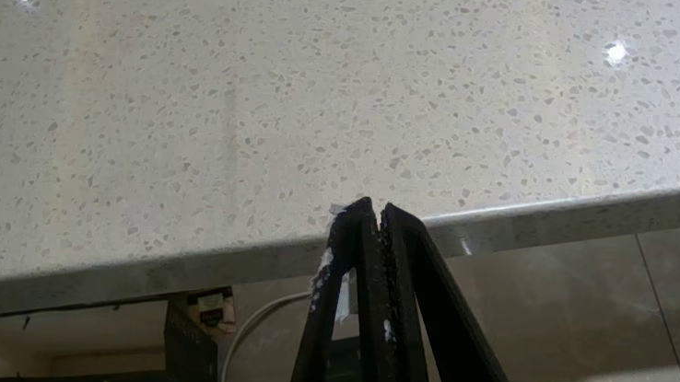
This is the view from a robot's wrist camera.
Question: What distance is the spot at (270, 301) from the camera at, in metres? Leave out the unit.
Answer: 1.18

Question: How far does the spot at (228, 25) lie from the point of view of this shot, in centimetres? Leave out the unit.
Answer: 31

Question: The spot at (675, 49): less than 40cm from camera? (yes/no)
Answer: Yes

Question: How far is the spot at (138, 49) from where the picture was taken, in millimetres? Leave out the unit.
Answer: 305

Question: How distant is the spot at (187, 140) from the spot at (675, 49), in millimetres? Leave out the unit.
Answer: 222

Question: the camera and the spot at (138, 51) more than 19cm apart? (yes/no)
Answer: Yes

